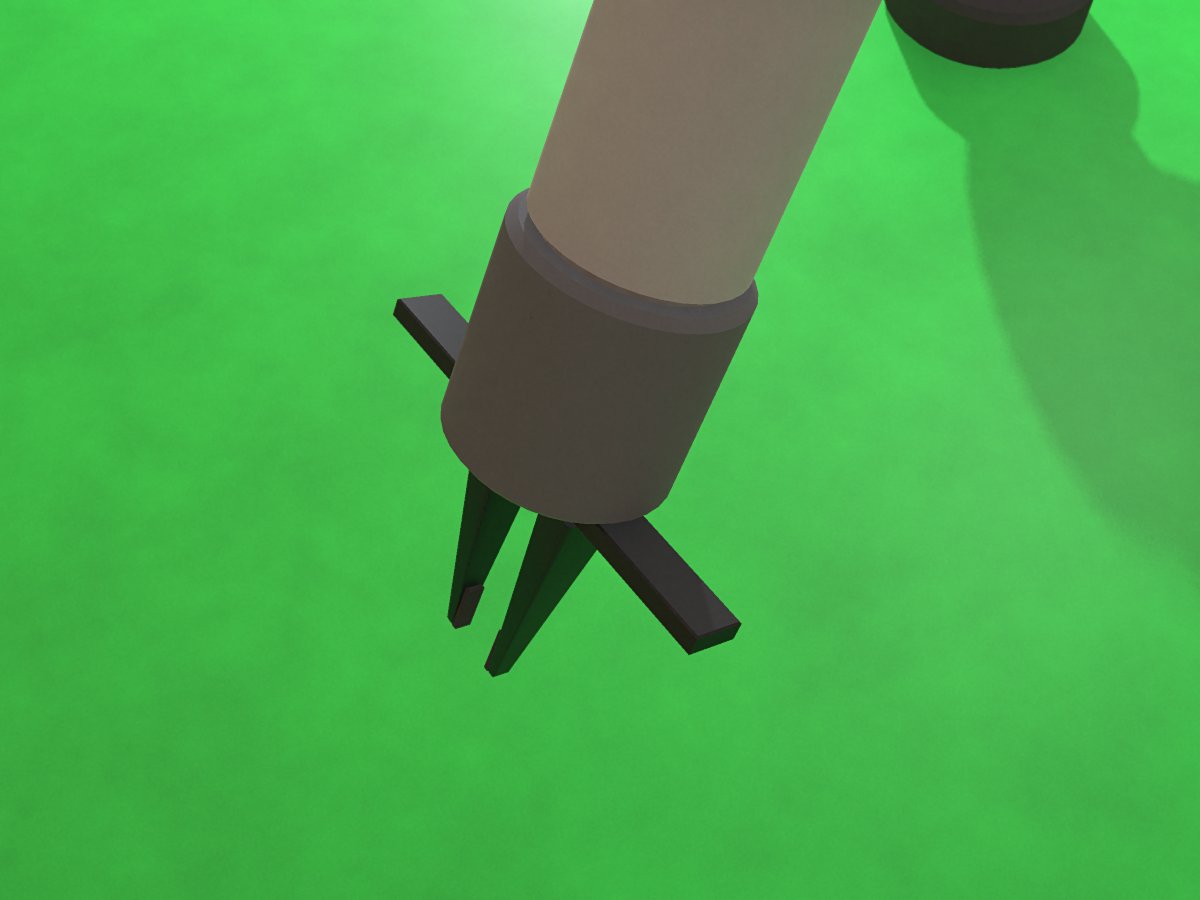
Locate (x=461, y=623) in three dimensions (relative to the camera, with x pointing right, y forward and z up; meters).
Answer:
(-0.038, 0.394, -0.047)

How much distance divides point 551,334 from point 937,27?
50.2 cm

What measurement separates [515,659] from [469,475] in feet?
0.171

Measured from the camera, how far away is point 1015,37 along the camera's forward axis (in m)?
0.722

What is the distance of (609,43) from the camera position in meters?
0.277

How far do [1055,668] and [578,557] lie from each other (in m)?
0.273

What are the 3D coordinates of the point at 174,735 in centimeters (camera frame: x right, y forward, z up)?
(-15.4, 52.5, -10.3)

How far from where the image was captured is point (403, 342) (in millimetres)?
630

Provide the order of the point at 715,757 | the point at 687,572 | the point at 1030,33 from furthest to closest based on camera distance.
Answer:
the point at 1030,33, the point at 715,757, the point at 687,572

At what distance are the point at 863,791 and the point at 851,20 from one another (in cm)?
32.9

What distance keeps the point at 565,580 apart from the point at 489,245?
331 mm

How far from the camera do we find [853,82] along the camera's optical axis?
2.407 feet

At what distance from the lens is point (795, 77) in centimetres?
27.0

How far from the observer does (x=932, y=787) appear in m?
0.524

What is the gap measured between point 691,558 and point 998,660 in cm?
12.4

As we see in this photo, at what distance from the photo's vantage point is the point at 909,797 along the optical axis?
0.522m

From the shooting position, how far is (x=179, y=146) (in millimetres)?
692

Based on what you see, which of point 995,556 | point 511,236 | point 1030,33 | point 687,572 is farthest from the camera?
point 1030,33

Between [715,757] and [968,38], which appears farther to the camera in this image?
[968,38]

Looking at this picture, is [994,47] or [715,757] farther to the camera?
[994,47]

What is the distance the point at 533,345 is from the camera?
30.6 centimetres

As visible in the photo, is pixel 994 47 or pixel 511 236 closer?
pixel 511 236

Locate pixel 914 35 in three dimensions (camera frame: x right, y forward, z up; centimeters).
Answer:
(16.2, 74.6, 21.3)
